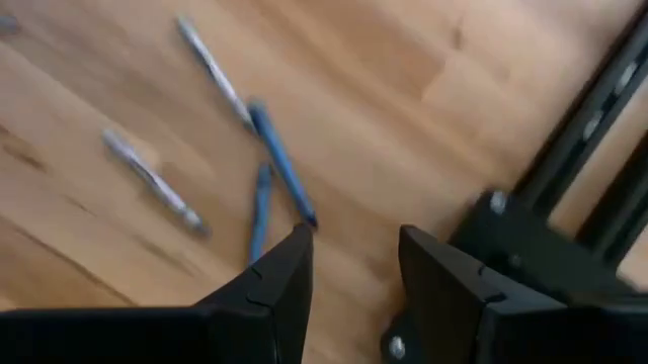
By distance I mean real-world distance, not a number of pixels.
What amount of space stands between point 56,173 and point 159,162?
0.07 metres

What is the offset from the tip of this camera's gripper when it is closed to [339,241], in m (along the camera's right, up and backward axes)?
(-0.004, -0.021, -0.111)

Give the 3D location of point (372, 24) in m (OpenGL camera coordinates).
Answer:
(0.028, 0.107, -0.222)

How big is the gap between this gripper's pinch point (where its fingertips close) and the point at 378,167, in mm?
118

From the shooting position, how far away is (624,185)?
0.21 m

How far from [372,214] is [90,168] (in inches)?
7.40

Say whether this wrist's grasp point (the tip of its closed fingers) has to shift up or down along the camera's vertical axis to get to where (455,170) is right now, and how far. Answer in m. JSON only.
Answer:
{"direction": "up", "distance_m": 0.026}

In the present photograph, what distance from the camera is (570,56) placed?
0.748 feet

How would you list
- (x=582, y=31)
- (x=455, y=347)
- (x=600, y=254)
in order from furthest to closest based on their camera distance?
(x=582, y=31), (x=600, y=254), (x=455, y=347)

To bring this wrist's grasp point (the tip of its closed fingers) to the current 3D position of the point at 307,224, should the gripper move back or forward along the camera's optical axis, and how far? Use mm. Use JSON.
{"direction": "forward", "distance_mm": 110}

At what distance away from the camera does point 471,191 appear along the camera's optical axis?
0.735 feet

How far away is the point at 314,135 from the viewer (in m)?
0.22

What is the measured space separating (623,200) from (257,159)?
0.789 feet

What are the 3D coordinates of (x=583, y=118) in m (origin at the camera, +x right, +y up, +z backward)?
(0.165, 0.041, -0.211)

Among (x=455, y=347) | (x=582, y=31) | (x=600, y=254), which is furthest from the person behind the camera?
(x=582, y=31)

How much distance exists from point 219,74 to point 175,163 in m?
0.07

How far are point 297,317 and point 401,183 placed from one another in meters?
0.16

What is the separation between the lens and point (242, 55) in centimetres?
21.8

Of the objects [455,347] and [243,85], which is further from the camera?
[243,85]

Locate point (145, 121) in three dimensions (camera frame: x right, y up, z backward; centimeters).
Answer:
(-12.2, 4.0, -21.5)

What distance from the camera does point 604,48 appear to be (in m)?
0.23

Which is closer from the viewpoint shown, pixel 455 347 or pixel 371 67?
pixel 455 347

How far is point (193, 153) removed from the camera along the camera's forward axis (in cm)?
21.6

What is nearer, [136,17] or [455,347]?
[455,347]

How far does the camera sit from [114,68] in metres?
0.21

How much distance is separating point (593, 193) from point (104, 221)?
12.78 inches

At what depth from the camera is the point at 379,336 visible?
0.22 metres
